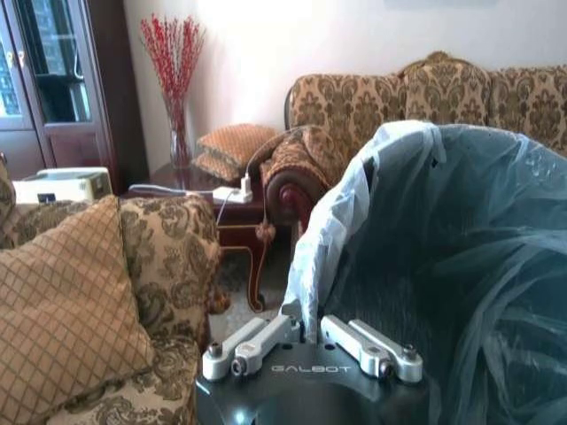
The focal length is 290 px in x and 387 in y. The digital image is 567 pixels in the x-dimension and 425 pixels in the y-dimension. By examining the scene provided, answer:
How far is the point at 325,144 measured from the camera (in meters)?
1.44

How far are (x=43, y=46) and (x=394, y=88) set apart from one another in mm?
2164

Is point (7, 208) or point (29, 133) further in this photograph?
point (29, 133)

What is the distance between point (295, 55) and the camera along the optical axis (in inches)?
80.28

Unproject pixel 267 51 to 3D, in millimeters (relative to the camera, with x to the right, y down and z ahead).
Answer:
(-143, -865, 2044)

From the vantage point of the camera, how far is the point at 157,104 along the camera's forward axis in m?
2.17

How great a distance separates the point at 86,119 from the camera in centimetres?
183.8

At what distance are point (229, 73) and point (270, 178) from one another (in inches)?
40.44

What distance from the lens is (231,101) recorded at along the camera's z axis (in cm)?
214.0

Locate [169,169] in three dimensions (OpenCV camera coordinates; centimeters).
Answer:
(-84.5, -24.0, 206.7)

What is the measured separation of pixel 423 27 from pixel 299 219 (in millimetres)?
1435

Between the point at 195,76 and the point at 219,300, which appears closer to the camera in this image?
the point at 219,300

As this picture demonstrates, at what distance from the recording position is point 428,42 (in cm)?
198.5

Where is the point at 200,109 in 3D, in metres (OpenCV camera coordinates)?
(-0.651, -0.592, 2.166)

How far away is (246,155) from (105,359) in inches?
45.10

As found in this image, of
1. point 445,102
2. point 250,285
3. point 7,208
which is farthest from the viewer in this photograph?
point 445,102

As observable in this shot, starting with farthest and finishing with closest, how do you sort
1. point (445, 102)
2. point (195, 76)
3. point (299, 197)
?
point (195, 76), point (445, 102), point (299, 197)

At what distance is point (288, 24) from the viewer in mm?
1993

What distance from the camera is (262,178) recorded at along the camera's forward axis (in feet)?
4.65

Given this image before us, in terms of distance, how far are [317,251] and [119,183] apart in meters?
2.06

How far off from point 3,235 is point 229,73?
1.54 metres

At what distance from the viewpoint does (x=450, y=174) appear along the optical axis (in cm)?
23.6

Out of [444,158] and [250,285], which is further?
[250,285]
